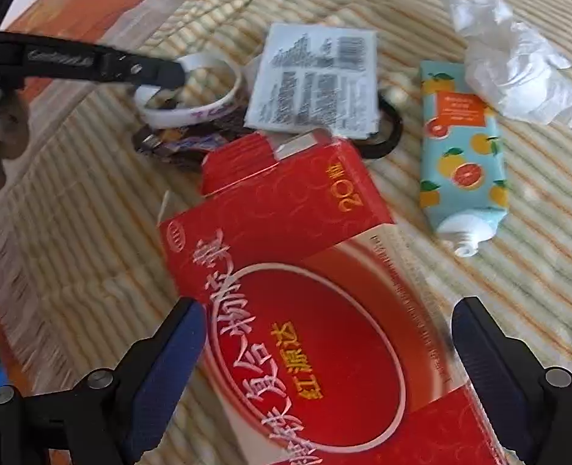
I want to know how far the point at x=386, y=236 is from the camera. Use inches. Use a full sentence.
The camera is separated from the point at x=386, y=236 by 4.5 inches.
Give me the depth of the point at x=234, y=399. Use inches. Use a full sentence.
By my estimate, the point at x=234, y=399 is 4.4 inches from the camera.
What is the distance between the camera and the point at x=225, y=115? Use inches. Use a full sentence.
Measured from the camera, the point at x=225, y=115 is 7.4 inches away.
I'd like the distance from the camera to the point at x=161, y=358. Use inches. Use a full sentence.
The estimated depth of the point at x=161, y=358 from the camera is 3.5 inches.
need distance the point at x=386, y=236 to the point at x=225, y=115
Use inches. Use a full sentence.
The actual distance between the point at x=386, y=236 and the point at x=225, y=115 is close to 4.5 inches.
